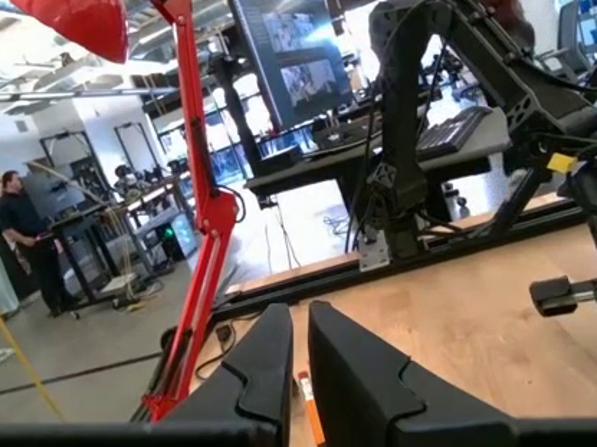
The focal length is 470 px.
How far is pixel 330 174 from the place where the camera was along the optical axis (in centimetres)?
133.3

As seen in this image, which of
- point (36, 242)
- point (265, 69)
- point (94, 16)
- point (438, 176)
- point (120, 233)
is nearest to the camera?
point (94, 16)

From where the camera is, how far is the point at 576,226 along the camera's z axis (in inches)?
28.63

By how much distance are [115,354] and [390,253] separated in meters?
2.83

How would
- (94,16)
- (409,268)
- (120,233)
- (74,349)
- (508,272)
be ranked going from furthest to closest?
1. (120,233)
2. (74,349)
3. (409,268)
4. (508,272)
5. (94,16)

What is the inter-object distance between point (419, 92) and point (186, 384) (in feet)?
1.56

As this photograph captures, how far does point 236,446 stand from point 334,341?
50 millimetres

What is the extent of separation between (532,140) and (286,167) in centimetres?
101.8

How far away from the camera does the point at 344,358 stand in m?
0.08

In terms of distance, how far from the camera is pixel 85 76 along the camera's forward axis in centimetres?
502.4

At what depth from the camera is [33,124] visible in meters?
5.01

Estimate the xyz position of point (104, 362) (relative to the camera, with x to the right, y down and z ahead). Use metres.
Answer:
(-1.313, 0.943, 2.998)

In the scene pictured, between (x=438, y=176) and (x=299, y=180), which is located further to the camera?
(x=299, y=180)

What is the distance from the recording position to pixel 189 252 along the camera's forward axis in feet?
16.33

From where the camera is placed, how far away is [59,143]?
16.275ft

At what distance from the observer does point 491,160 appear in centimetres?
118.0

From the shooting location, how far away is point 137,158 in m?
5.11

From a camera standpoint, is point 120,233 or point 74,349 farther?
point 120,233

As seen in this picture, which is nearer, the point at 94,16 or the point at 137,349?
the point at 94,16

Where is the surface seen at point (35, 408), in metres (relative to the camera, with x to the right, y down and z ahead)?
(-1.634, 1.153, 2.690)

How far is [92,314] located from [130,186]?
1437 mm

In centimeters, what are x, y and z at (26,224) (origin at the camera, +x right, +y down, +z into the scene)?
(-259.1, 1.1, 418.0)

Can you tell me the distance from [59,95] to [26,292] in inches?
89.38
